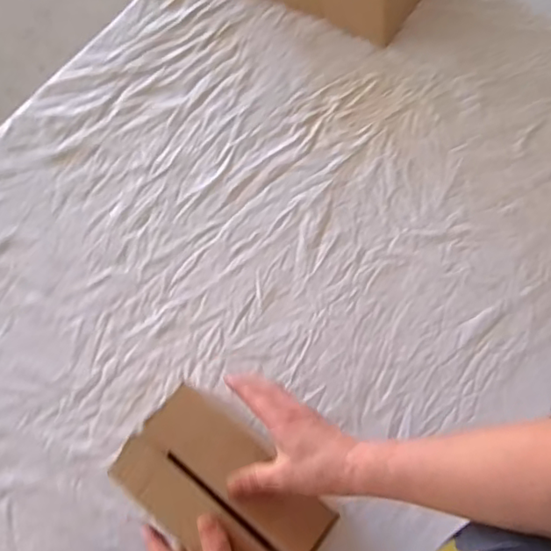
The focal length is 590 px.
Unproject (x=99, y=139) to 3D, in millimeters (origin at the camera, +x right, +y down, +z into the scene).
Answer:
(-247, -196, 860)

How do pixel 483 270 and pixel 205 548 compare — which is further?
pixel 483 270

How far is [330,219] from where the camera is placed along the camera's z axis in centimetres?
76.6

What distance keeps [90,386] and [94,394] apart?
0.011 meters

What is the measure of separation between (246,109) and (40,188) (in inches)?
11.95

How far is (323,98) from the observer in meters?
0.825

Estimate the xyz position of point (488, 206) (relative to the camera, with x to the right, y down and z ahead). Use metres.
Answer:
(0.279, -0.090, 0.733)

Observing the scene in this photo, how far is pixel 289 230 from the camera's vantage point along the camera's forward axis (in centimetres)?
77.0

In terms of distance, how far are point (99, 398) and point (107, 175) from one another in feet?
0.983

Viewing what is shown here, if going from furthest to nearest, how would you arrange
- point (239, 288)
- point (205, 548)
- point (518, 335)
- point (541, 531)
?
point (239, 288) → point (518, 335) → point (205, 548) → point (541, 531)

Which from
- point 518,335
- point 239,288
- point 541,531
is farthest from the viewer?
point 239,288

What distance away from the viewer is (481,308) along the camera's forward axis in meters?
0.697

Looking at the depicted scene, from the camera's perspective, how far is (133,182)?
82.6 centimetres

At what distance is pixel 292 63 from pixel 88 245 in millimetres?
384

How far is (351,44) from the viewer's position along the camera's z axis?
2.792 feet

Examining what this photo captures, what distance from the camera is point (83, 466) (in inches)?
28.62

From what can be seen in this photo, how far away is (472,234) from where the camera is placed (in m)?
0.727

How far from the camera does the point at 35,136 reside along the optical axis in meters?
0.871

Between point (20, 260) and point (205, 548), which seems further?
point (20, 260)

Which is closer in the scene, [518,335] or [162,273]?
[518,335]

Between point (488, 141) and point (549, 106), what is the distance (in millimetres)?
104

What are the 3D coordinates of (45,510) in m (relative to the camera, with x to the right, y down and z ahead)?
(-0.254, 0.261, 0.723)

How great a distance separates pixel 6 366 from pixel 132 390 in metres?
0.167
